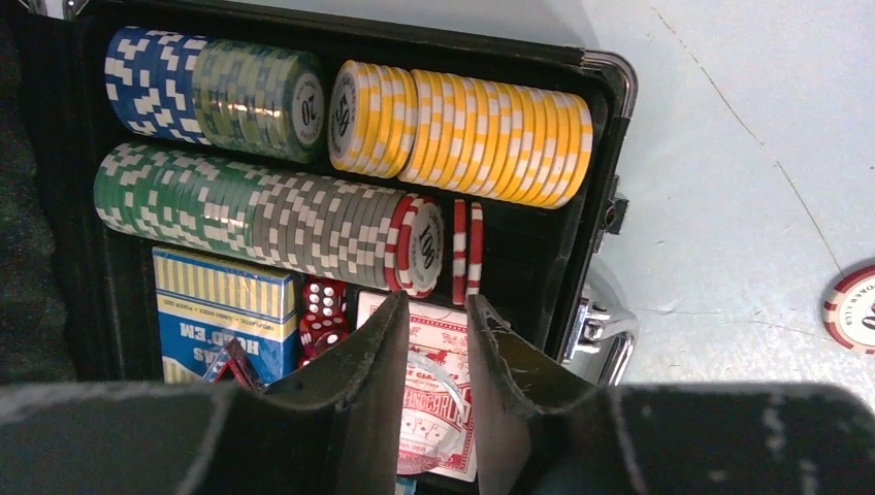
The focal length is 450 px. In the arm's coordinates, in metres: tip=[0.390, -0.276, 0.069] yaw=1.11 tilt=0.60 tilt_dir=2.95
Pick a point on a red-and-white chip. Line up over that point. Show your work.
Red-and-white chip: pixel (848, 306)
Where the gripper would land: (450, 263)
Offset right in the picture: about 0.161 m
Offset up in the picture: about -0.015 m
Picture right, in the arm's axes = (cos(yaw), sin(yaw)) = (cos(1.11), sin(1.11)) = (0.445, 0.896)
Picture up, in the arm's axes = (-sin(yaw), cos(yaw)) = (-0.896, 0.445)
Move = offset right * picture right + offset up * picture up = 0.161 * (0.445, 0.896) + (-0.015) * (-0.896, 0.445) = (0.085, 0.138) m
New position = tip + move = (0.390, -0.276) + (0.085, 0.138) = (0.475, -0.138) m
Distance to move = sqrt(0.085^2 + 0.138^2) = 0.162 m
Lined up to begin with (within 0.02 m)? 0.162 >= 0.02, so no
